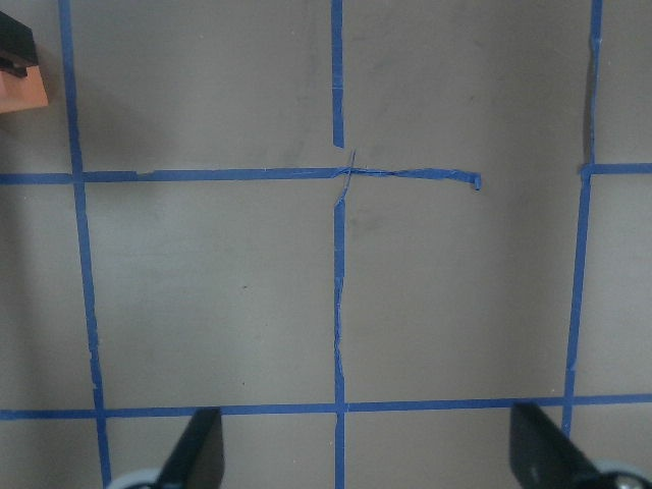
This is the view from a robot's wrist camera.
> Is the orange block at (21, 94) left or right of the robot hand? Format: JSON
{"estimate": "left"}
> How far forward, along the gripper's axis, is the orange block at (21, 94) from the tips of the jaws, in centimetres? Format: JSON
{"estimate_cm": 25.7}
